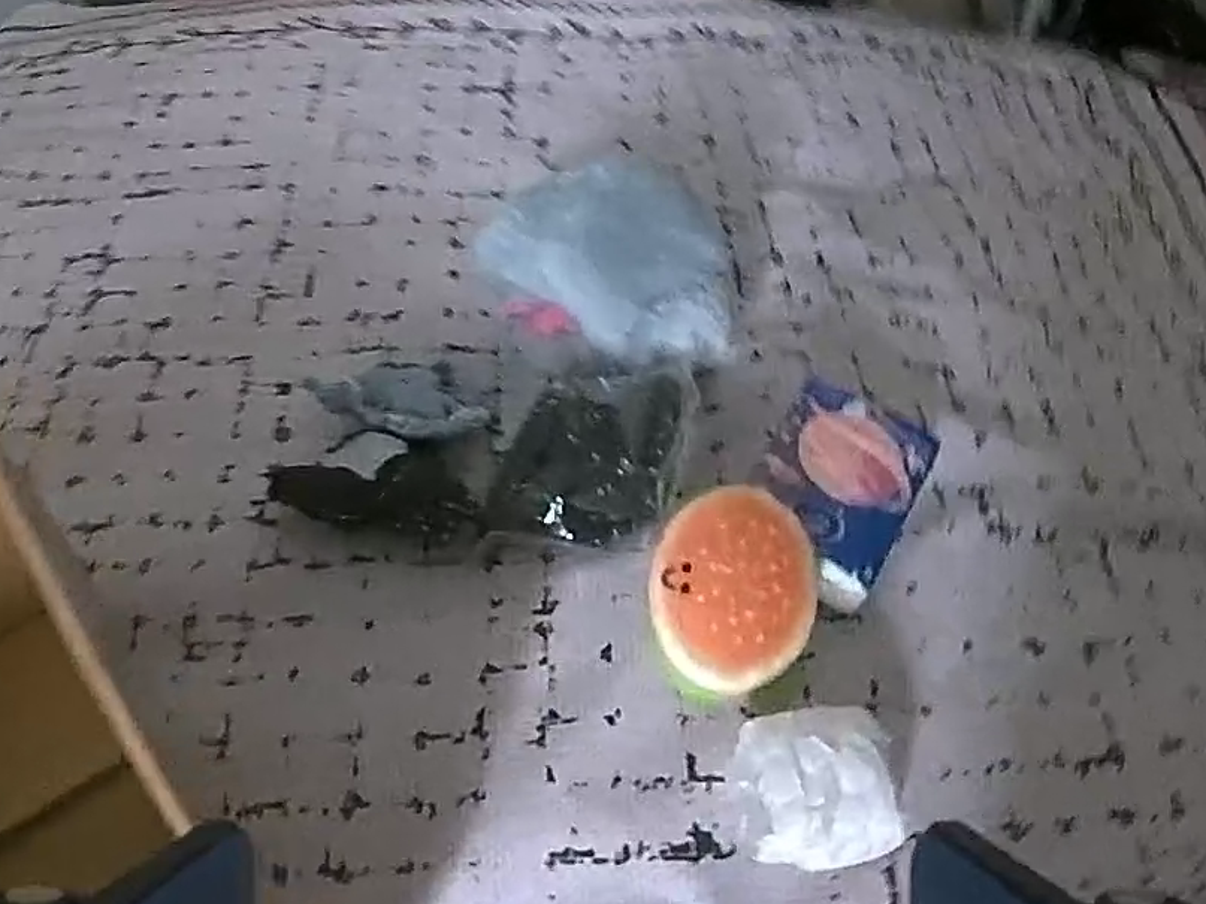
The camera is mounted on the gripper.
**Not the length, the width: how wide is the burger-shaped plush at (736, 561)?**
48 mm

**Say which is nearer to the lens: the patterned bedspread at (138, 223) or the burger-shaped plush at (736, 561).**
The burger-shaped plush

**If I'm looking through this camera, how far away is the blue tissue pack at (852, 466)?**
356 mm

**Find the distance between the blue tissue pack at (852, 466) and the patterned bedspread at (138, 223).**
340 mm

